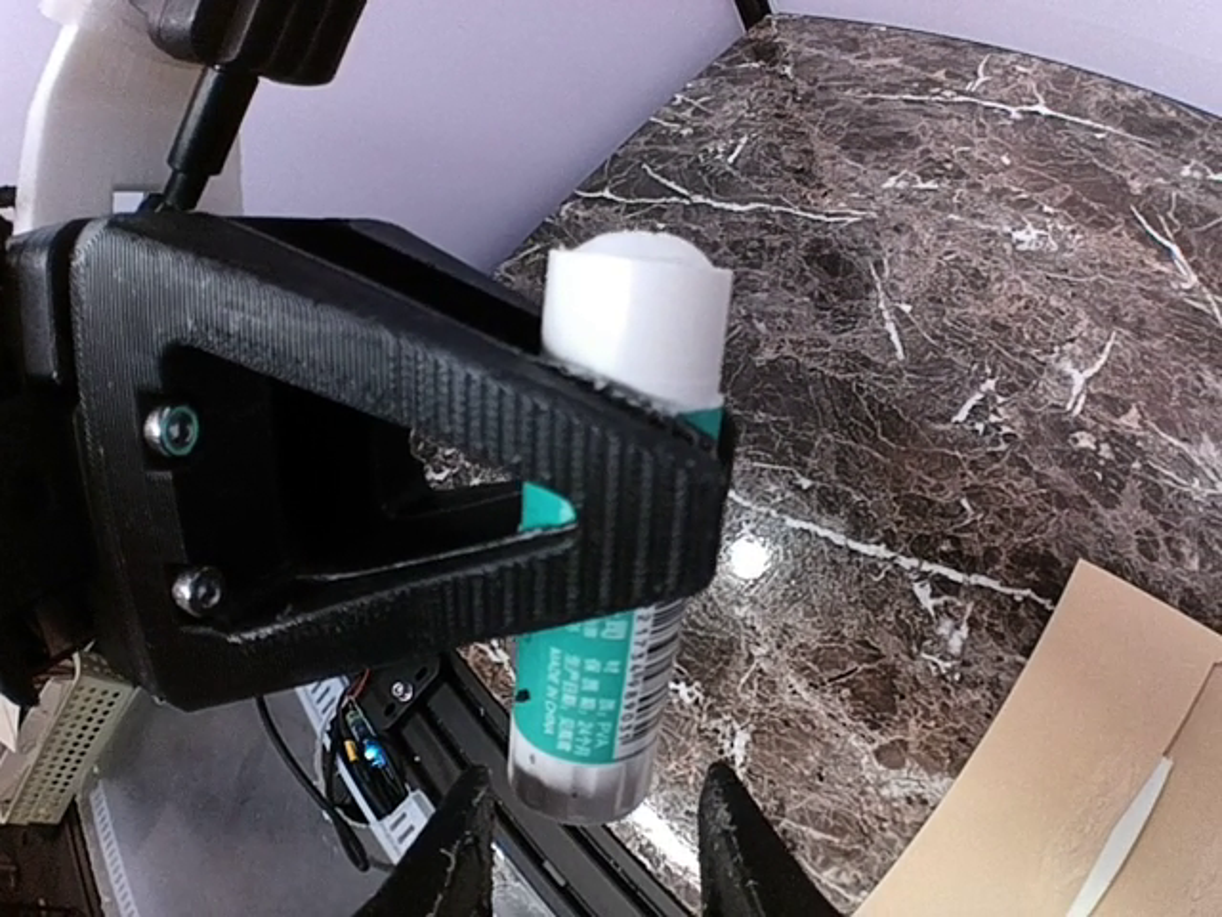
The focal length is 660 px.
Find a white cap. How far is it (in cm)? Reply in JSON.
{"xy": [634, 300], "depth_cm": 6.7}
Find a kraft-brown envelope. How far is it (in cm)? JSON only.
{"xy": [1104, 692], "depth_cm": 23.2}
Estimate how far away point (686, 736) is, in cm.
32.5
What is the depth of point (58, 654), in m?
0.072
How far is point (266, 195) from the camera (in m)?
0.454
